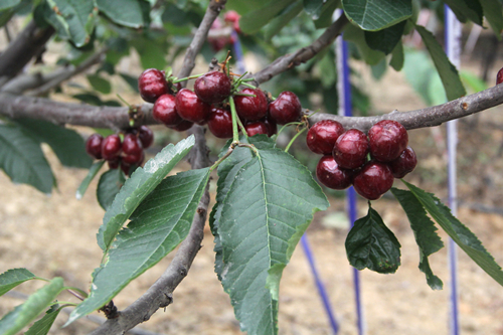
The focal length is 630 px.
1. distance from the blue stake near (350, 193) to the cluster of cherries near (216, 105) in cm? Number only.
46.2
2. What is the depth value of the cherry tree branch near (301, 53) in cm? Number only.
51.8
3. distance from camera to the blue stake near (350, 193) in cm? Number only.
85.6
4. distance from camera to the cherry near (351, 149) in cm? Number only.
37.7
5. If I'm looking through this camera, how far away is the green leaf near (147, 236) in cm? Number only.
35.7
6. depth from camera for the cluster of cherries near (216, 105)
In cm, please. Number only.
42.9
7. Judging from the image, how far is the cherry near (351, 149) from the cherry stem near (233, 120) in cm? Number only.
8.1
